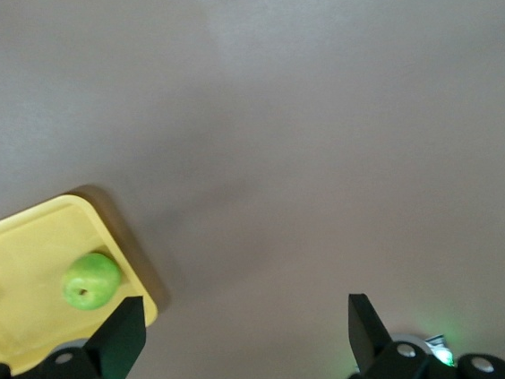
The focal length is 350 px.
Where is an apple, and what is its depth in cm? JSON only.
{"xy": [89, 281], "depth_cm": 50.7}
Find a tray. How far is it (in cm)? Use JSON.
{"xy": [21, 249], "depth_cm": 55.2}
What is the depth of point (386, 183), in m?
0.569
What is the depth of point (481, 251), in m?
0.628
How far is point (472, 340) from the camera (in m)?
0.701
